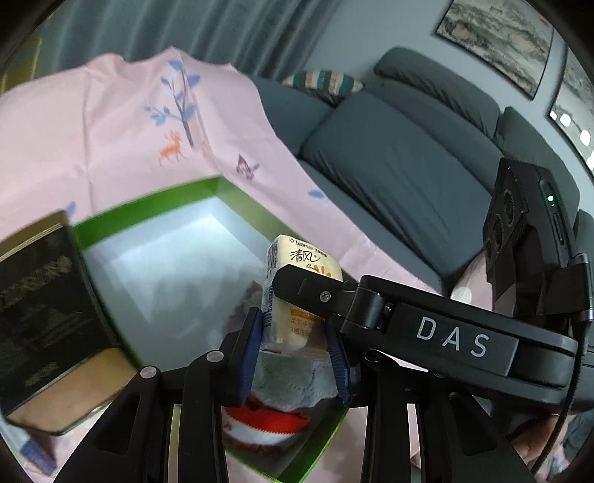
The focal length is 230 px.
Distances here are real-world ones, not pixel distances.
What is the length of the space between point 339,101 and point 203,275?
0.912 metres

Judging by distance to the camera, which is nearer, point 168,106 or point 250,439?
point 250,439

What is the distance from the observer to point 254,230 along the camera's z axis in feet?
0.945

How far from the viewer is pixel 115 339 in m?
0.097

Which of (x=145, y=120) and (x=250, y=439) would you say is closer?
(x=250, y=439)

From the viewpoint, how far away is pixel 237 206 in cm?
28.6

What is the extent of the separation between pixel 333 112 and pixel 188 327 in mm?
797

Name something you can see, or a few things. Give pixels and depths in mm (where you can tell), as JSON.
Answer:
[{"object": "pink printed cloth", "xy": [111, 130]}, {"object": "grey sofa", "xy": [390, 167], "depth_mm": 603}, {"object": "cream tissue pack", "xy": [286, 254], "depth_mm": 138}, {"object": "open green box", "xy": [148, 201], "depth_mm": 207}]

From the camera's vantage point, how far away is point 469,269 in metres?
0.500

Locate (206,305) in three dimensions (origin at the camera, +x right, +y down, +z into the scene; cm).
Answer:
(-9.4, 5.5, 22.7)

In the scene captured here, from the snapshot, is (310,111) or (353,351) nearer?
(353,351)

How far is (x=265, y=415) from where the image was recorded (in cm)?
13.1

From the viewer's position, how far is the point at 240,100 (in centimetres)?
45.8

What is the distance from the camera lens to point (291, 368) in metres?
0.151

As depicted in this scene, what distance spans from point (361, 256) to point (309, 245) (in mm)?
316

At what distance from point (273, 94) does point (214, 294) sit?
2.177 ft

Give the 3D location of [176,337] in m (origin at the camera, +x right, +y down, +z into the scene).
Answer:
(-0.114, 0.080, 0.189)

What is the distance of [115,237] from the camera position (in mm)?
190
